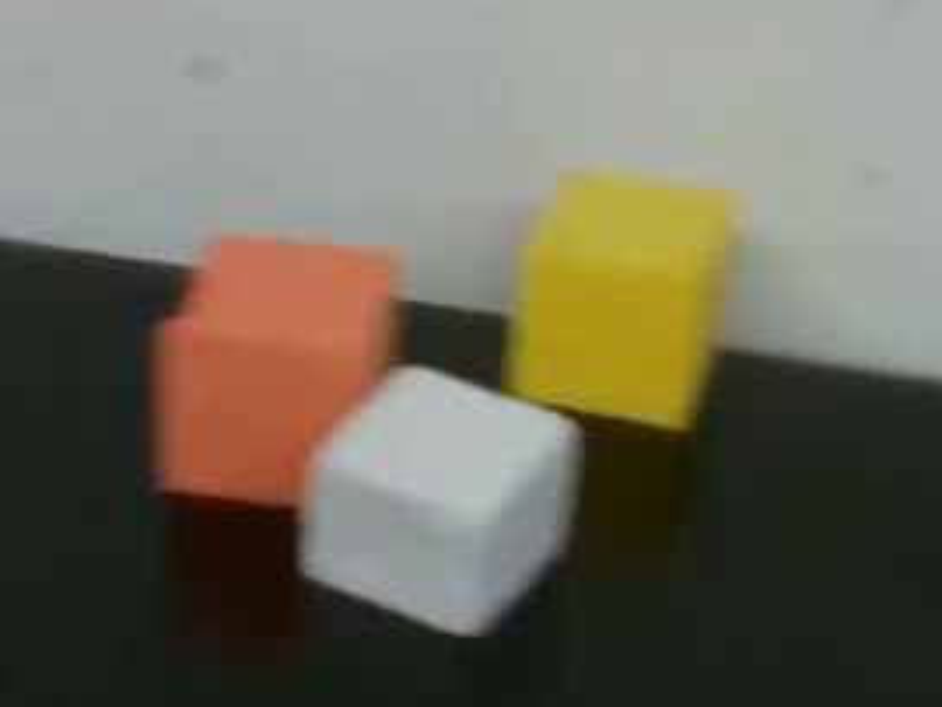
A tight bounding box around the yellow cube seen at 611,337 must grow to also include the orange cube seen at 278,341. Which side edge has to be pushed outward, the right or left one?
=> left
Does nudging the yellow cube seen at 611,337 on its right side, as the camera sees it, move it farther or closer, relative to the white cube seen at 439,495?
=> closer
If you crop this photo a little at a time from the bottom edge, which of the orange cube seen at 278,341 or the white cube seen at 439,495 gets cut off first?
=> the white cube
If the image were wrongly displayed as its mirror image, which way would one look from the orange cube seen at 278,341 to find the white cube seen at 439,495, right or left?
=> left
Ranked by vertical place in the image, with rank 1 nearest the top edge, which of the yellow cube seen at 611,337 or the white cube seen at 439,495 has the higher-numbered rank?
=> the white cube
